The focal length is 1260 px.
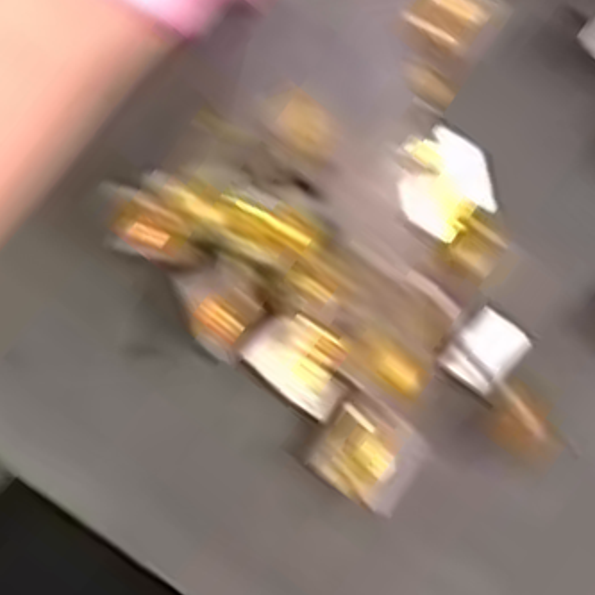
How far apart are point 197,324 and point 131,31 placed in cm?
23.4

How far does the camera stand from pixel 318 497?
522 millimetres

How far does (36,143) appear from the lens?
324 millimetres

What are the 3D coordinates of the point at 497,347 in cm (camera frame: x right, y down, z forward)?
(8.1, 2.0, 50.7)

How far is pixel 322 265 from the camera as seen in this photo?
52.8 cm

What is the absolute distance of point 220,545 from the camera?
0.525 meters

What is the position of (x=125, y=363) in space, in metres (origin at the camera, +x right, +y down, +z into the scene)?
(-0.072, 0.028, 0.536)

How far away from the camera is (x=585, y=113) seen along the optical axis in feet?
1.818

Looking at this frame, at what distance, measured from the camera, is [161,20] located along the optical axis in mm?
308

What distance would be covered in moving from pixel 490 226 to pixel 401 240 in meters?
0.043

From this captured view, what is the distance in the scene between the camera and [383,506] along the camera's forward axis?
1.685 ft

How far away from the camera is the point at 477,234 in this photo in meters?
0.546

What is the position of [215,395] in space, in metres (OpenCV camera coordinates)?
(-0.034, 0.041, 0.530)

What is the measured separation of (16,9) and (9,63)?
1.4 cm

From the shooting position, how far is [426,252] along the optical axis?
531 mm
